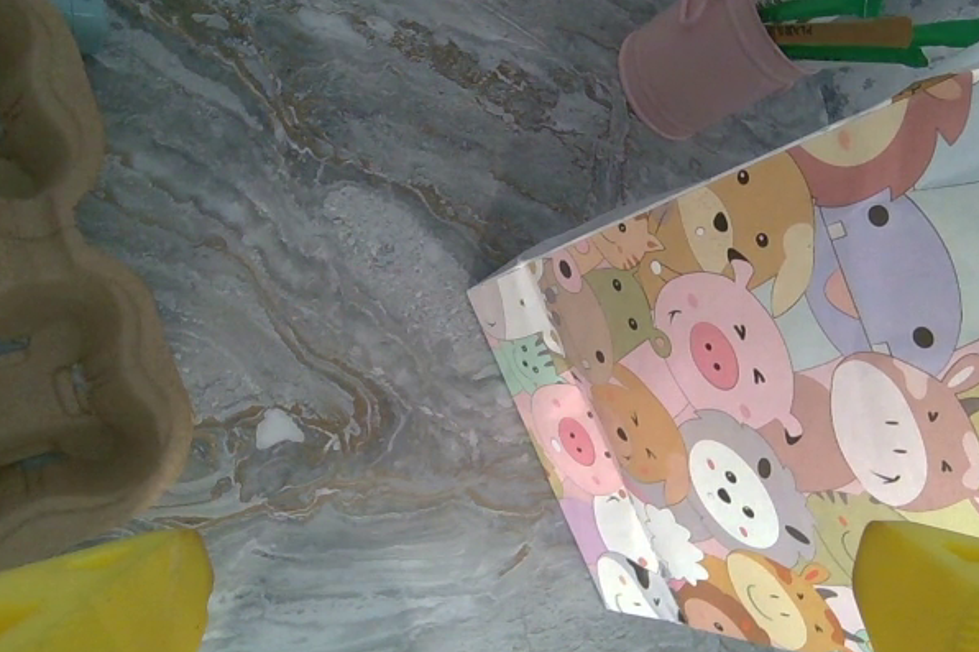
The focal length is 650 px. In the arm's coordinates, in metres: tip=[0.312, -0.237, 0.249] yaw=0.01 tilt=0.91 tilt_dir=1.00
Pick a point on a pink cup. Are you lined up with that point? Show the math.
Pink cup: at (702, 59)
Where the gripper would land, going straight down: (218, 521)
Error right in the image ≈ 0.252 m
Error up in the image ≈ 0.294 m
Image right, in the arm's axes = (cos(yaw), sin(yaw)) = (cos(0.01), sin(0.01)) = (1.000, 0.010)
Image up, in the arm's axes = (-sin(yaw), cos(yaw)) = (-0.010, 1.000)
Move = error right × image right + error up × image up = 0.252 × (1.000, 0.010) + 0.294 × (-0.010, 1.000) = (0.249, 0.297) m
Target = tip + move = (0.312, -0.237) + (0.249, 0.297) = (0.561, 0.060) m
Length of the move = √(0.249² + 0.297²) = 0.388 m
Lined up (within 0.02 m)? 0.388 ≥ 0.02, so no
